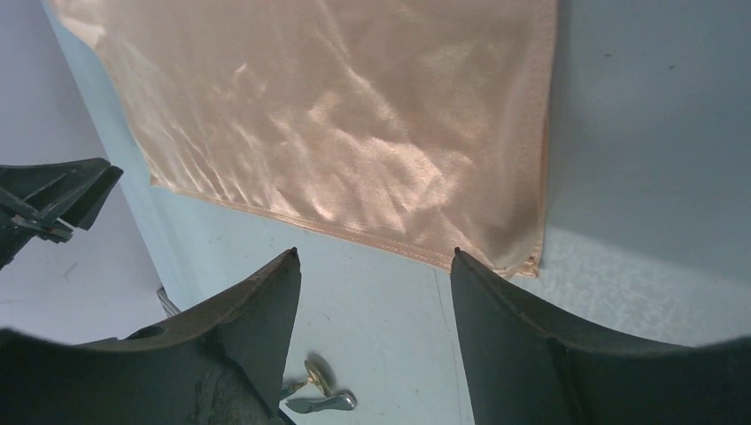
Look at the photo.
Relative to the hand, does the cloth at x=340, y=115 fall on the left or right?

left

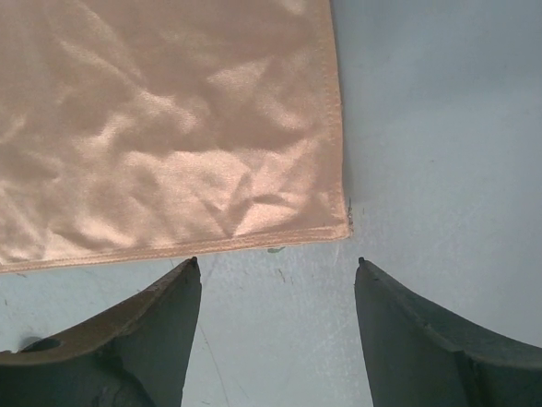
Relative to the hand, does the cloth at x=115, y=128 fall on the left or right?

left

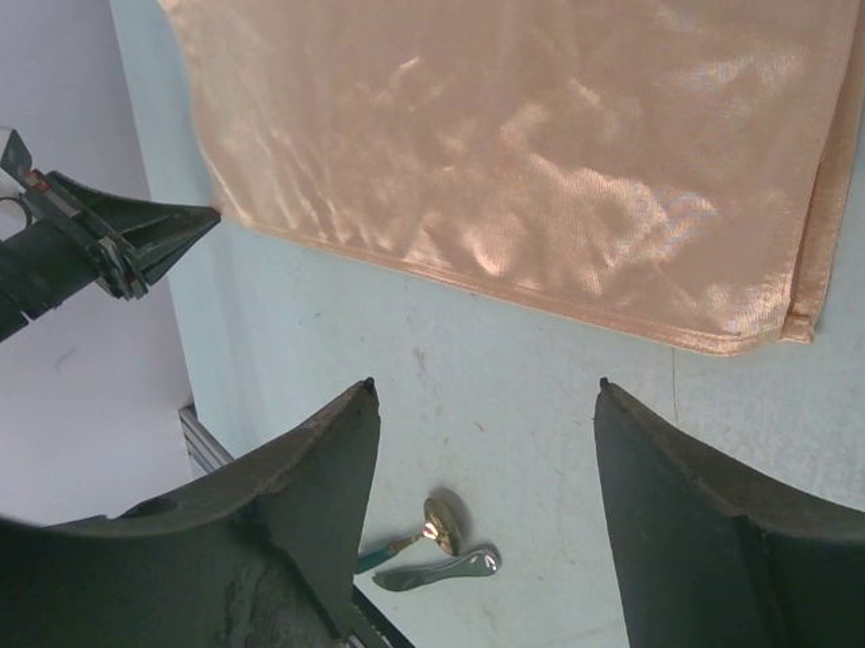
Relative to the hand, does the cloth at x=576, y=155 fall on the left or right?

right

